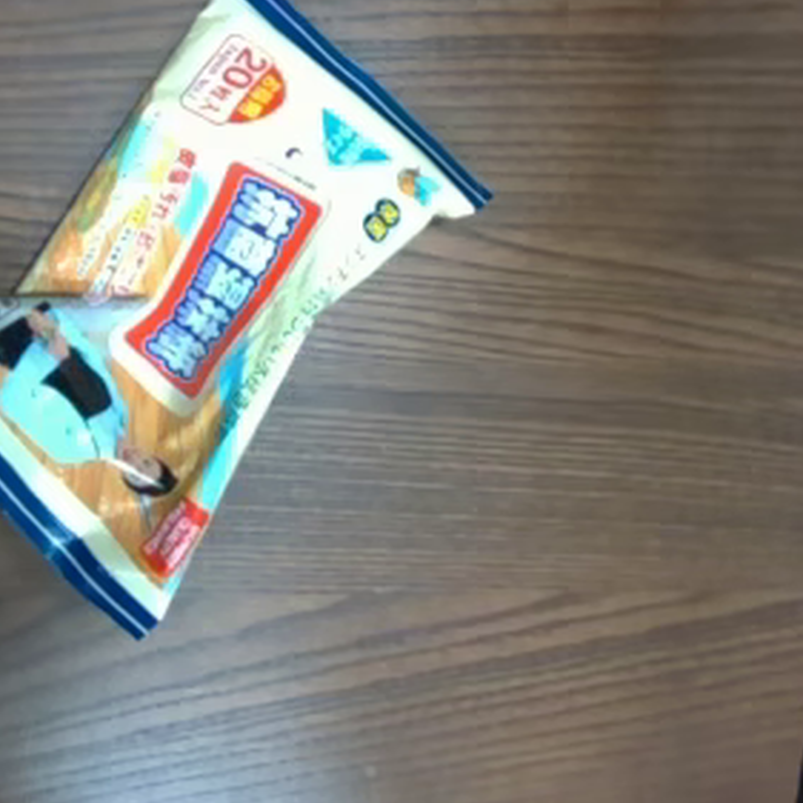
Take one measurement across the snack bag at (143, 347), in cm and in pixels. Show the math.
True size ≈ 21.8 cm
Edge pixels: (0, 505), (380, 89)
Size in pixels = √((380 − 0)² + (505 − 89)²) = 563 px
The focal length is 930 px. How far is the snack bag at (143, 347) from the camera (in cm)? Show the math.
Depth = focal length × true size ÷ size in pixels = 930 × 21.8 ÷ 563 = 36.0 cm
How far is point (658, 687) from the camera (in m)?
0.45
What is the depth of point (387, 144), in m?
0.36
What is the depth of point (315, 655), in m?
0.41
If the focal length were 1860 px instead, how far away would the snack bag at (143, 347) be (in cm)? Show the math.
Depth = focal length × true size ÷ size in pixels = 1860 × 21.8 ÷ 563 = 72.0 cm
